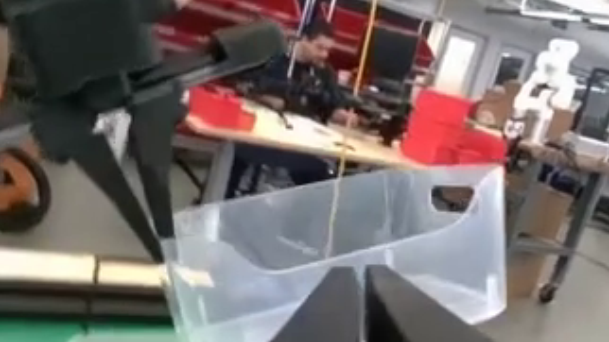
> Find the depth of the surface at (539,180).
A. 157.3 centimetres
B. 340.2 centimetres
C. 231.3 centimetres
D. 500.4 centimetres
B
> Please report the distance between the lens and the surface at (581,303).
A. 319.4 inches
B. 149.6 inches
B
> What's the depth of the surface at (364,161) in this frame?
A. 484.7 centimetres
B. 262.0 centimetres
B
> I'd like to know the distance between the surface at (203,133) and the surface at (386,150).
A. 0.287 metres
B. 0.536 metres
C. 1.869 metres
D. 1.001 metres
D
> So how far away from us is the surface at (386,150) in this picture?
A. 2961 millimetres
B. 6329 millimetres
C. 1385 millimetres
A
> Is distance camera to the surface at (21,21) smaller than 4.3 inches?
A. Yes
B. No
B
